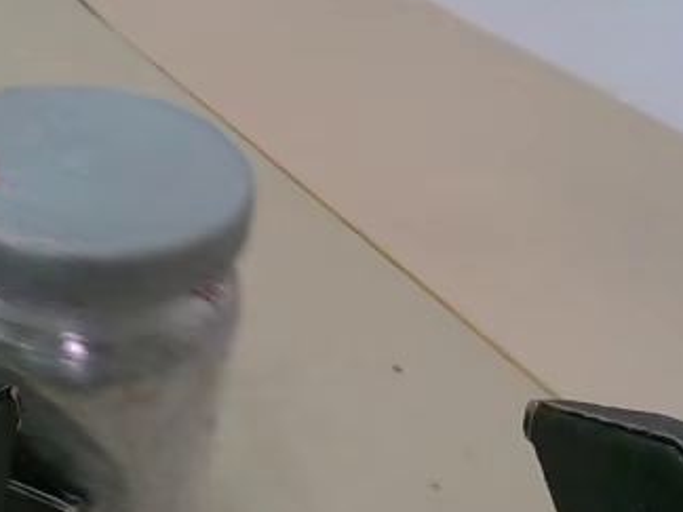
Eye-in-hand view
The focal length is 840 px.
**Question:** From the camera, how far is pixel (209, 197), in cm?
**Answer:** Looks like 12.3 cm.

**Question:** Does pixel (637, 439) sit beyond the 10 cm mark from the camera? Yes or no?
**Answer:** No

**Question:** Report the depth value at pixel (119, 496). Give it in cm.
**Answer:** Roughly 13.3 cm.

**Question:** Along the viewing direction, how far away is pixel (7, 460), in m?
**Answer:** Pixel (7, 460) sits about 0.092 m away.

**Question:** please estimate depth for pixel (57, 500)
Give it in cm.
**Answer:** About 12.9 cm.

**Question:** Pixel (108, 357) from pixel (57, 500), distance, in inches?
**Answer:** About 1.2 in, straight-line.

